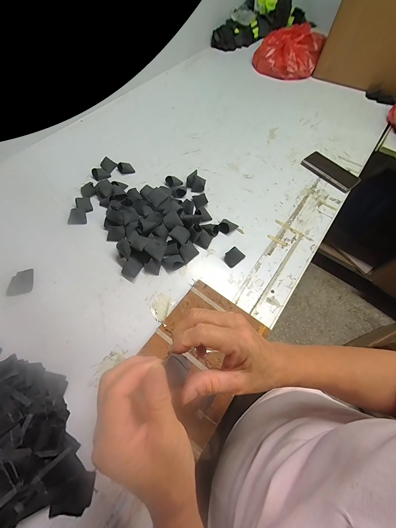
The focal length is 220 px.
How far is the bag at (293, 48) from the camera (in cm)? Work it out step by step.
Opposite edges: (254, 51), (321, 51)
Actual size ~ 28.6 cm
Apparent size = 321 - 254 = 67 px
Distance from the camera = focal length * actual size / apparent size = 220 * 28.6 / 67 = 93.9 cm
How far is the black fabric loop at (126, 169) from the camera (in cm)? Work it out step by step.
Opposite edges: (117, 168), (133, 168)
Actual size ~ 4.8 cm
Apparent size = 133 - 117 = 16 px
Distance from the camera = focal length * actual size / apparent size = 220 * 4.8 / 16 = 66.0 cm
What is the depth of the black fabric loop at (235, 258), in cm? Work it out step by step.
Opposite edges: (225, 263), (240, 251)
Actual size ~ 4.5 cm
Apparent size = sqrt((240 - 225)**2 + (263 - 251)**2) = 19 px
Distance from the camera = focal length * actual size / apparent size = 220 * 4.5 / 19 = 52.1 cm
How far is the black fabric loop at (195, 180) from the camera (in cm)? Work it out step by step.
Opposite edges: (196, 170), (196, 193)
Actual size ~ 6.3 cm
Apparent size = 193 - 170 = 23 px
Distance from the camera = focal length * actual size / apparent size = 220 * 6.3 / 23 = 60.3 cm
